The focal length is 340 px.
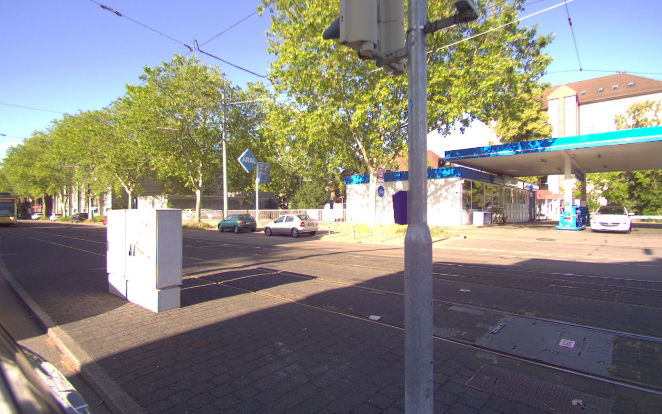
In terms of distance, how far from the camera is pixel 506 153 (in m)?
20.7

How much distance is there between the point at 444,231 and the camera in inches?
747

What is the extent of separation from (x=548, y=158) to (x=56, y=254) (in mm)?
26952

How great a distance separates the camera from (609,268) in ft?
27.0

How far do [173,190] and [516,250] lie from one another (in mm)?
69356

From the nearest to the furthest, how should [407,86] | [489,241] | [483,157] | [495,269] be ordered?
[407,86] < [495,269] < [489,241] < [483,157]

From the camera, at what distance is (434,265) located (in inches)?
335

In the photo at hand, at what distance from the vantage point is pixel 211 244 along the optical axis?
15057 millimetres

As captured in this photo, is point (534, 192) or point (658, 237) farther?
point (534, 192)

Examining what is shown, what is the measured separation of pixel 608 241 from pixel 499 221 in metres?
11.0

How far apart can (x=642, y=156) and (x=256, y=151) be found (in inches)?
1144

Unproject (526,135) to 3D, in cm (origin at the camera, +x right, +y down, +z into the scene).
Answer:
(3013, -1029, 5171)

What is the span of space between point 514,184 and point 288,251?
29056 mm

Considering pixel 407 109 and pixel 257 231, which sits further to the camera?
pixel 257 231

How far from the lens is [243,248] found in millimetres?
12755

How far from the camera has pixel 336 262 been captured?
920 cm

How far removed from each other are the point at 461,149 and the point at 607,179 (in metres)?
25.4

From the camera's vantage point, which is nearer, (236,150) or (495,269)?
(495,269)

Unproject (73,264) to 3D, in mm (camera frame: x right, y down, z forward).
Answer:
(-6884, 1548, 9393)

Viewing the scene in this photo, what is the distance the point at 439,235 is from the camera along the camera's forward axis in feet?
59.6

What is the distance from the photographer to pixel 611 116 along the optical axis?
44.8m

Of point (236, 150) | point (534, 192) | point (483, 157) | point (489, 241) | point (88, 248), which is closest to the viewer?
point (88, 248)

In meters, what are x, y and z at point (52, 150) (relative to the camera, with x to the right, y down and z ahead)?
(-48.24, -9.40, 60.75)
